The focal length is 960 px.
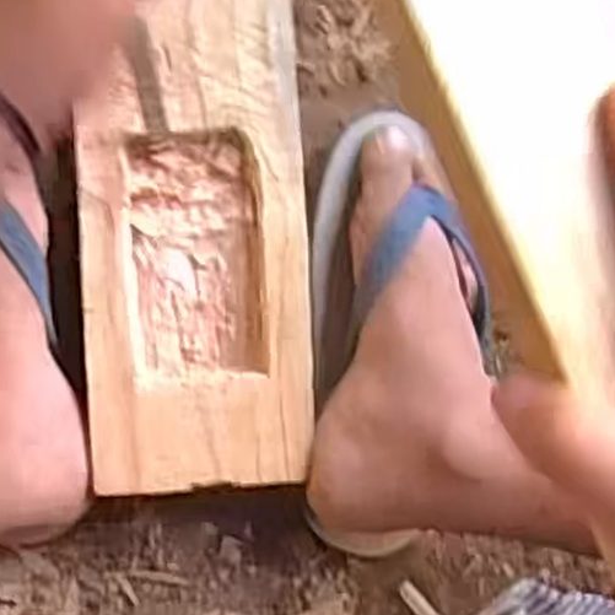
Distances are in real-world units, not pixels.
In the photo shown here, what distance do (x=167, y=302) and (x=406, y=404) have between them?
0.141 metres

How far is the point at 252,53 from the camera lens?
0.508 meters

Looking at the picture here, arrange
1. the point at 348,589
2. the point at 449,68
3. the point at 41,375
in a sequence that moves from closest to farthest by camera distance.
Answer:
the point at 449,68
the point at 41,375
the point at 348,589

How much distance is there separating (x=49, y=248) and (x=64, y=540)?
0.558 ft

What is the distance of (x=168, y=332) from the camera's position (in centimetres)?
52.0

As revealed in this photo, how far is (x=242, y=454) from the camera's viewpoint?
1.643 feet

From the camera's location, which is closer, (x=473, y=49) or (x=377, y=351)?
(x=473, y=49)

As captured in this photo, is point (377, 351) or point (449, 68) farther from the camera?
point (377, 351)

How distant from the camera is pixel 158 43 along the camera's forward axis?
0.506 metres

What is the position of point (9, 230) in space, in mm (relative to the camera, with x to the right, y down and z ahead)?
(-146, -38, 479)

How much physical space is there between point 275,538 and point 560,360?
1.111 feet

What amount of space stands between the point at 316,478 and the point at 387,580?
9.1 cm

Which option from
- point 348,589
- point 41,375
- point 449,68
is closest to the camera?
point 449,68

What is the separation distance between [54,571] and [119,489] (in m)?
0.090

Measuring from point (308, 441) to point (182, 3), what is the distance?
238 mm

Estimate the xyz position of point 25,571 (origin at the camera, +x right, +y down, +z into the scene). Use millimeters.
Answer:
(-160, 150, 548)

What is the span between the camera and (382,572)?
0.544 meters

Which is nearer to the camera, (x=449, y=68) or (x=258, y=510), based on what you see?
(x=449, y=68)

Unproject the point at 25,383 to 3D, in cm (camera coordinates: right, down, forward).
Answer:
(-13.5, 3.7, 46.6)

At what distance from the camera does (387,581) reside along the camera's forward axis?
1.781 feet

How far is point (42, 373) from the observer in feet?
1.559

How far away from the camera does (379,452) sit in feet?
1.578

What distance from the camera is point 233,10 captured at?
50.4cm
